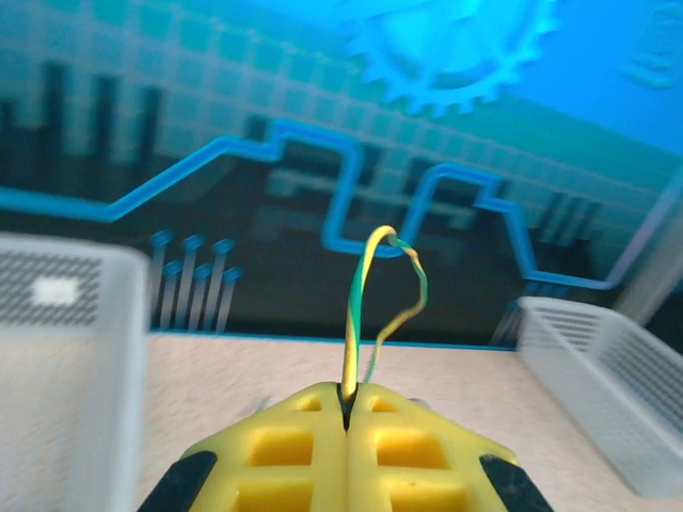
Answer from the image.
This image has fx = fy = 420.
Operator: Measure the straight-line distance from the spot at [646, 122] to the spot at [64, 155].
a) 37.6 cm
b) 78.8 cm
c) 165.4 cm
Robot: b
Operator: Any idea how far the spot at [328, 127] is from the spot at [386, 288]?
a) 13.6 cm
b) 26.4 cm
Robot: b
Operator: distance from camera to the spot at [328, 127]?
a) 30.1 cm
b) 49.4 cm
Robot: b
Operator: Are the camera and the spot at [386, 288] separated by more than 100 cm?
a) No
b) Yes
Robot: a
Operator: Tell me whether the spot at [646, 122] is closer to the camera than the spot at [75, 44].
a) No
b) Yes
Robot: a
Operator: Of the two, the spot at [64, 155] and the spot at [512, 35], which is closest to the camera?
a) the spot at [64, 155]
b) the spot at [512, 35]
Robot: a
Operator: What distance separates the spot at [512, 35] from the spot at [75, 44]?
a) 48.1 cm
b) 113.8 cm
c) 74.0 cm
Robot: a
